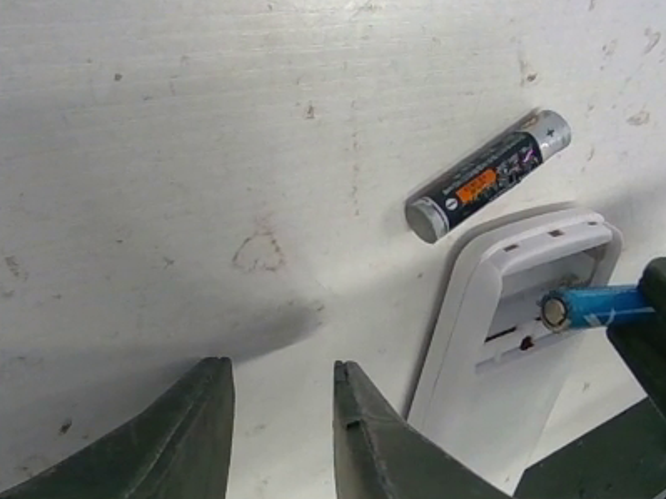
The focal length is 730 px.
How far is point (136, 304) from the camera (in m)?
0.13
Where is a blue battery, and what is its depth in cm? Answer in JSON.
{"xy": [601, 306], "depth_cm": 17.8}
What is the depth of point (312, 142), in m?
0.13
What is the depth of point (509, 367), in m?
0.19
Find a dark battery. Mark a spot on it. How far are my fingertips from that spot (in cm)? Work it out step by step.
Where the fingertips would meet: at (279, 371), depth ≈ 14.9 cm
Dark battery: at (513, 156), depth ≈ 15.8 cm
Ahead = object depth - fingertip depth = 15.8 - 14.9 = 0.9 cm
Right of the fingertips ≈ 5.1 cm
Down from the fingertips ≈ -4.6 cm
Distance = √(ahead² + right² + down²) = √(0.9² + 5.1² + (-4.6)²) = 6.9 cm
